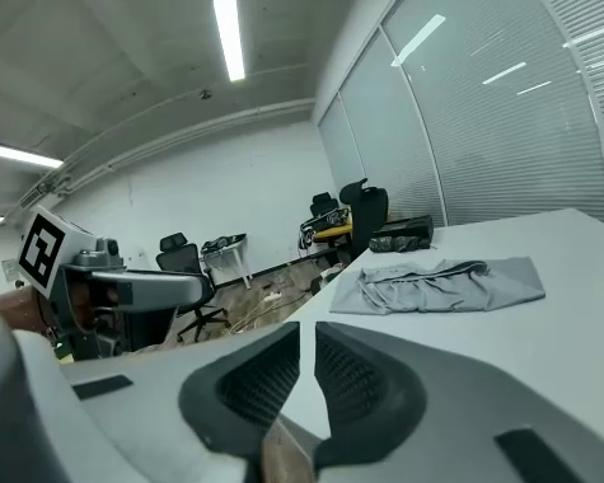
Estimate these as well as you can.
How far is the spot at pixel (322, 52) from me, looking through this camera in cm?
Looks like 187 cm.
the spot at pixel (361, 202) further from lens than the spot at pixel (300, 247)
No
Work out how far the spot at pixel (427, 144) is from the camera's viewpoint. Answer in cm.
Approximately 117 cm.
